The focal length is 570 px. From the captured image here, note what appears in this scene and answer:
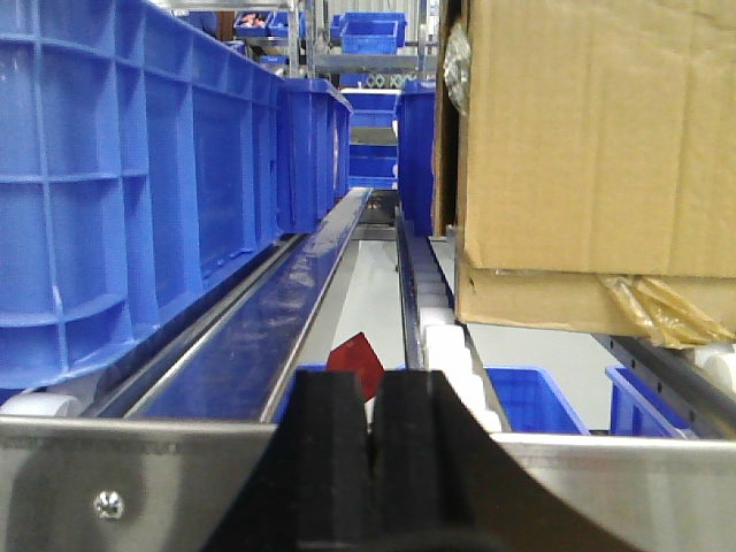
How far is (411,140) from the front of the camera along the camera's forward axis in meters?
0.629

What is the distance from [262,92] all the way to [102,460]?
0.375 metres

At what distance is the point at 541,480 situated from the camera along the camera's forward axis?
18.3 cm

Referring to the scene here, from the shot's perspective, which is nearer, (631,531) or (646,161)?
(631,531)

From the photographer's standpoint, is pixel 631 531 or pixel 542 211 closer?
pixel 631 531

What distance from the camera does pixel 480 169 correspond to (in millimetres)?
304

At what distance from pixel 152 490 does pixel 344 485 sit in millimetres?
135

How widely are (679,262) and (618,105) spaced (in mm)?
88

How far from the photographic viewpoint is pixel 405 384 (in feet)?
0.348

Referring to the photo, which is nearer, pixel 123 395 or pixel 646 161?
pixel 123 395

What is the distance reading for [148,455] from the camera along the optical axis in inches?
7.26

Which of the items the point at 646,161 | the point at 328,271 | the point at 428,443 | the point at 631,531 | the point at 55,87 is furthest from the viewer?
the point at 328,271

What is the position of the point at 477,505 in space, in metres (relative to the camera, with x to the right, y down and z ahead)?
(0.013, 0.030, 0.071)

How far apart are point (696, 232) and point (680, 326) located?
50 mm

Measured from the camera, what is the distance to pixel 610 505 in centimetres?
18.6

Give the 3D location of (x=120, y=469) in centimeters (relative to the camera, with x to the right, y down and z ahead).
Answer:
(-8.0, 6.8, 18.4)

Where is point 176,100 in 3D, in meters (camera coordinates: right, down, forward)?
(-0.106, -0.087, 0.313)

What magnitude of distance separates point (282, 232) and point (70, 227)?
14.89 inches

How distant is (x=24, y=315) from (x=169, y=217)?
0.355 feet

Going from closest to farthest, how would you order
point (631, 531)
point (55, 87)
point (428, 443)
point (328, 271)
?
point (428, 443), point (631, 531), point (55, 87), point (328, 271)

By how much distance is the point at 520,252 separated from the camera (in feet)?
1.009

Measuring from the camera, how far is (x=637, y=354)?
337 millimetres

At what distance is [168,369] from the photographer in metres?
0.281
